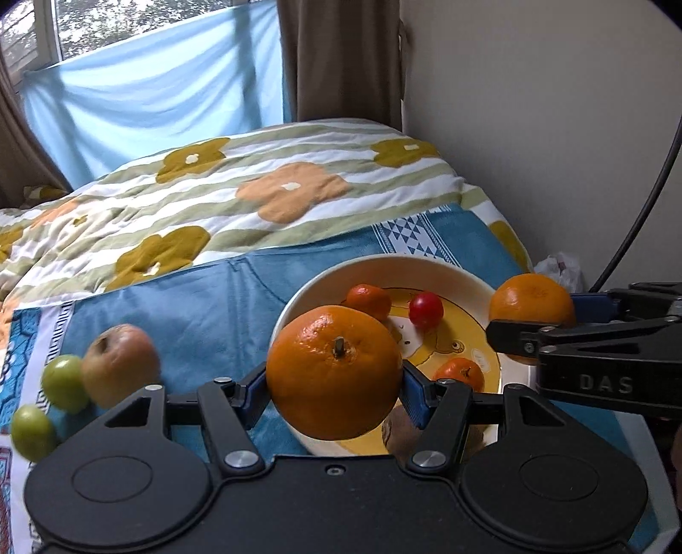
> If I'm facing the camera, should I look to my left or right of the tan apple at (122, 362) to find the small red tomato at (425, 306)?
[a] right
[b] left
b
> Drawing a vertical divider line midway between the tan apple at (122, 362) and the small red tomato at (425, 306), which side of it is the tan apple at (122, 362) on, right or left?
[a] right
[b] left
b
